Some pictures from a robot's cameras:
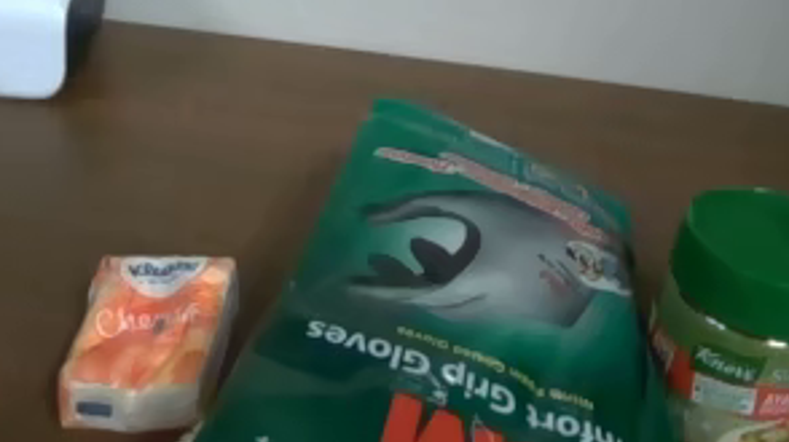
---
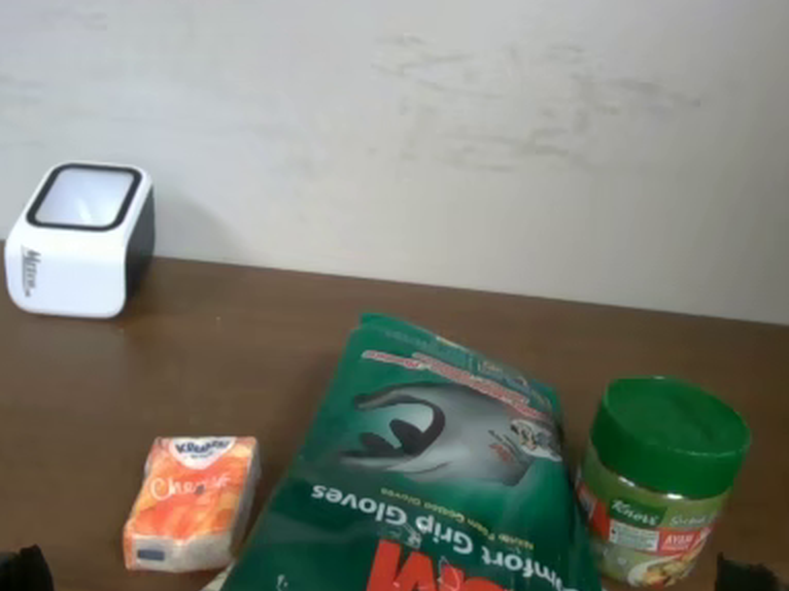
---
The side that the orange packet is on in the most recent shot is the left.
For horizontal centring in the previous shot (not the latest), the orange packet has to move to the right.
